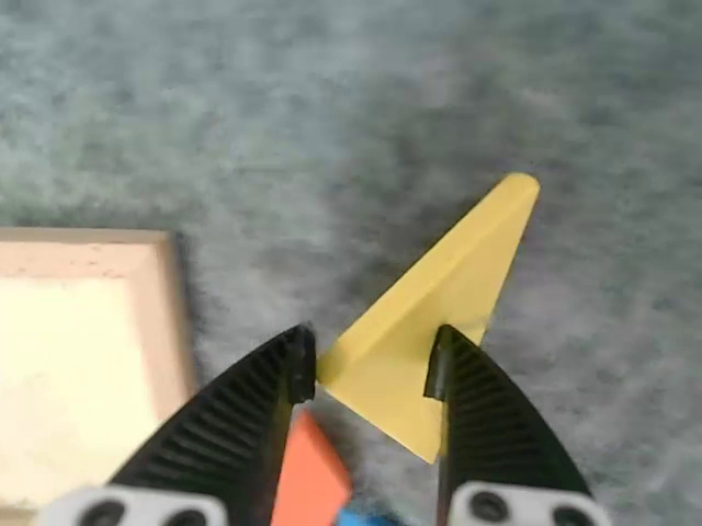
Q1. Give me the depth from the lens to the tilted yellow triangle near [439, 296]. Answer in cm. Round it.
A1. Roughly 12 cm from the viewpoint.

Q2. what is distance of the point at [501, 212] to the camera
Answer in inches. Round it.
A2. 5 in from the camera.

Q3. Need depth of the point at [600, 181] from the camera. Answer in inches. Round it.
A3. About 5 in.

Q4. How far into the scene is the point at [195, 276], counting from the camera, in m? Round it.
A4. Roughly 0.13 m from the viewpoint.

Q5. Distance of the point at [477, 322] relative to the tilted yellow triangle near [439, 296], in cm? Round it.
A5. Around 2 cm, point to point.

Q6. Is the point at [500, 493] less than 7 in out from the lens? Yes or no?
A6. Yes.

